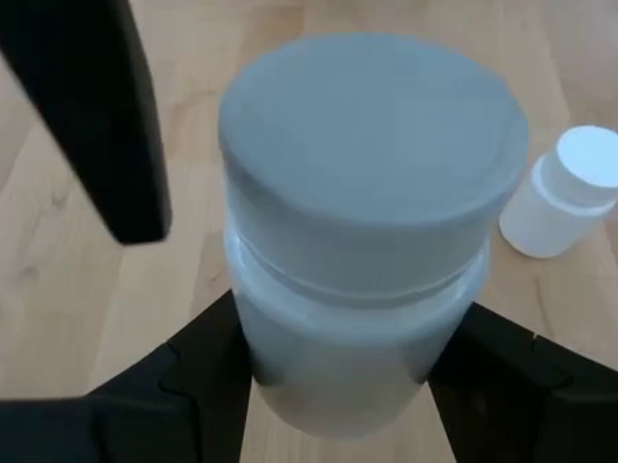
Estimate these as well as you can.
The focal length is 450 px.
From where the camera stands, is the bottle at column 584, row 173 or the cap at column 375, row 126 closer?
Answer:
The cap.
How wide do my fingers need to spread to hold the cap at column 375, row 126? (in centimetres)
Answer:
3.1 centimetres.
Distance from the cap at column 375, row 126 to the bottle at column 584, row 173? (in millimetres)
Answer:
190 millimetres.
